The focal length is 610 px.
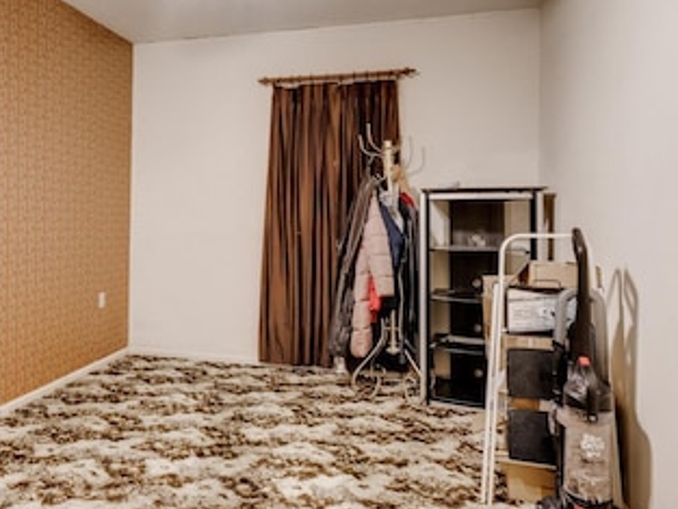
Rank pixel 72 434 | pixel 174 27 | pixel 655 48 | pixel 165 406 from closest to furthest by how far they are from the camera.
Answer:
1. pixel 655 48
2. pixel 72 434
3. pixel 165 406
4. pixel 174 27

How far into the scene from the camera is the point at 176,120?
460 centimetres

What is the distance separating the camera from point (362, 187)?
13.8ft

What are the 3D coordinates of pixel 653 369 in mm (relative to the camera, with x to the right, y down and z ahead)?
(989, 360, 2302)

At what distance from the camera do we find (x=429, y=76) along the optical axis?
14.5 feet

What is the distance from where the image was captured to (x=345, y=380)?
425cm

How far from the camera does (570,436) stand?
2.28 metres

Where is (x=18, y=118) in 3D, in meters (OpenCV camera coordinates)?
(-1.83, -0.77, 3.15)

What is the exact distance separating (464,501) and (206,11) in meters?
3.17

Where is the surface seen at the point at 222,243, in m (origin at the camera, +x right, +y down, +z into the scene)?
(-0.93, -0.09, 4.66)

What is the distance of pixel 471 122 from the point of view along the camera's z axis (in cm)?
442

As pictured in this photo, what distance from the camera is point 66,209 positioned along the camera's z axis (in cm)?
372

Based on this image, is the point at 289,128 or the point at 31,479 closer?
the point at 31,479

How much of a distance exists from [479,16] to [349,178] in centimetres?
142

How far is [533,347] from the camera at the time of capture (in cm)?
271

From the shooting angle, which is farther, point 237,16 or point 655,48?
point 237,16

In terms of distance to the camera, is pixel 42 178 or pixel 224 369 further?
pixel 224 369

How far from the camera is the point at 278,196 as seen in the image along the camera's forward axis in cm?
448

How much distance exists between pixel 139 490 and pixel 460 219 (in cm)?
270

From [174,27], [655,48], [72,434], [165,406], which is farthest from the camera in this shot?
[174,27]

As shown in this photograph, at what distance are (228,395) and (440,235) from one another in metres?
1.77

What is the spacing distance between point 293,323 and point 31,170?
2.15 m

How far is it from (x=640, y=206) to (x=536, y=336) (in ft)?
2.10
